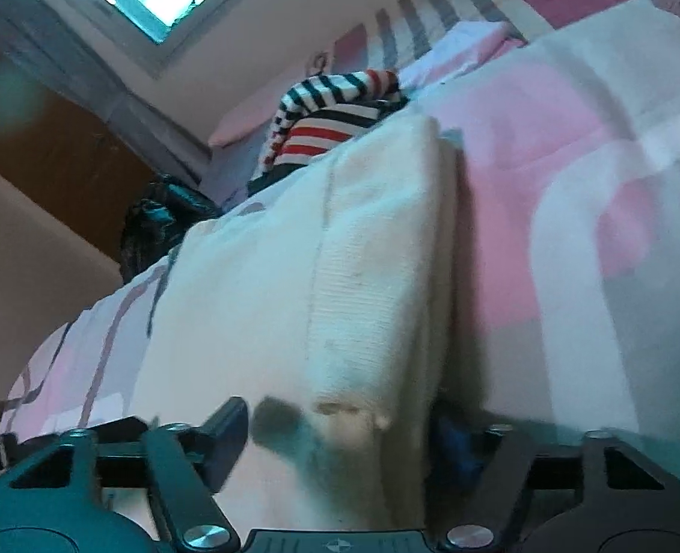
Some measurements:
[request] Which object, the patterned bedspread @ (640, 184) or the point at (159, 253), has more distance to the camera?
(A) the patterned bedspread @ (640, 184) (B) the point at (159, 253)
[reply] (B)
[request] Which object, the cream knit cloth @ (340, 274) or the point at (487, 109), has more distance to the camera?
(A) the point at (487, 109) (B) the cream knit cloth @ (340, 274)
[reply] (A)
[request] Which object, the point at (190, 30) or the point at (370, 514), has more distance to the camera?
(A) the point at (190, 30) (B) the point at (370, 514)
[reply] (A)
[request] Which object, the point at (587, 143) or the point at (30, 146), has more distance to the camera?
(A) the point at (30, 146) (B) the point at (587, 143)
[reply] (A)
